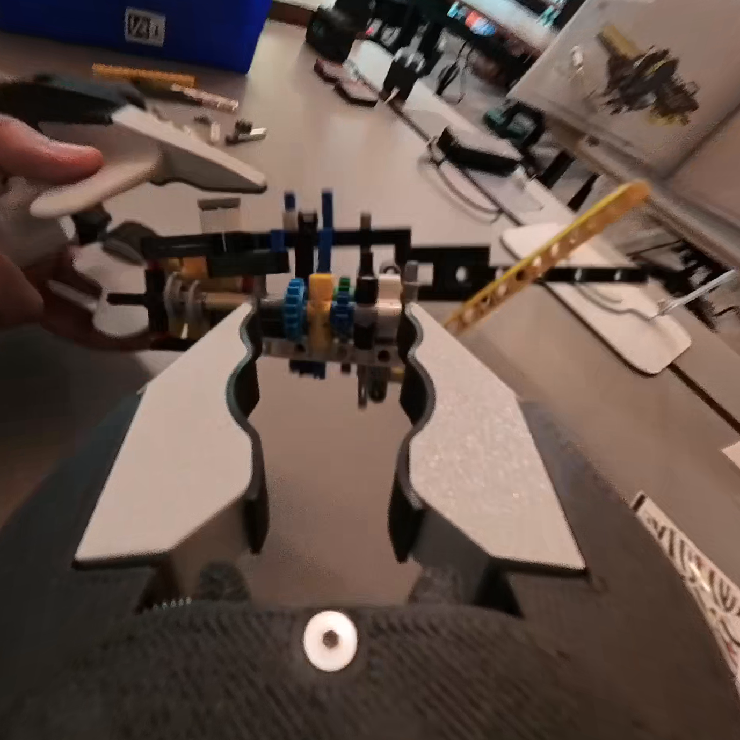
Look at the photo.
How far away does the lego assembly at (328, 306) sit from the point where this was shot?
5.8 inches

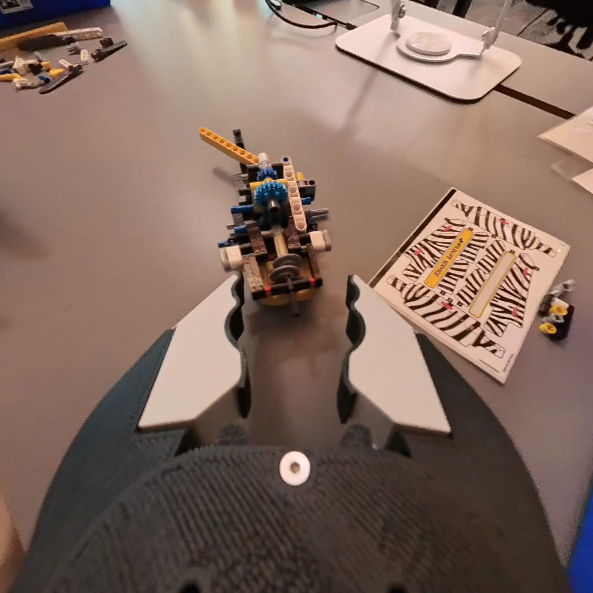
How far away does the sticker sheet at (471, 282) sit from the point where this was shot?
7.6 inches

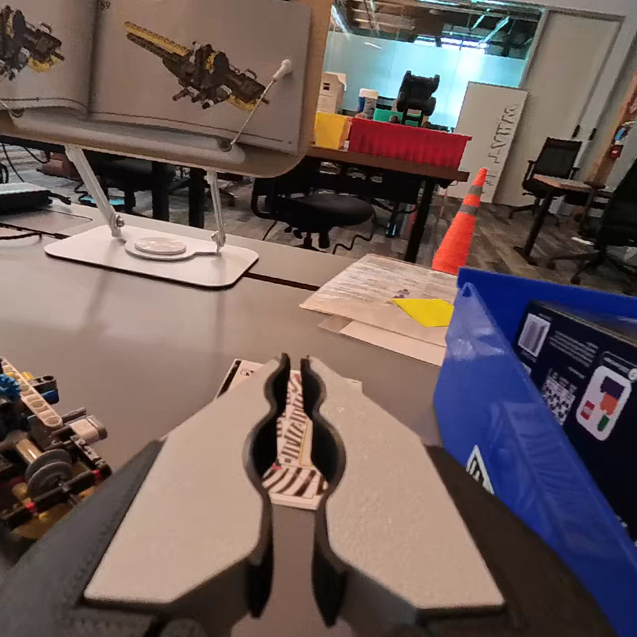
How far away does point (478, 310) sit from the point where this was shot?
10.1 inches

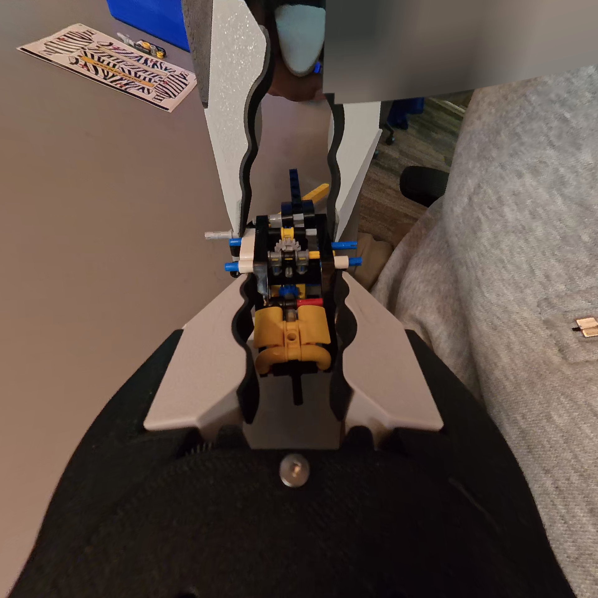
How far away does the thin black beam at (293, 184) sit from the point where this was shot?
7.7 inches

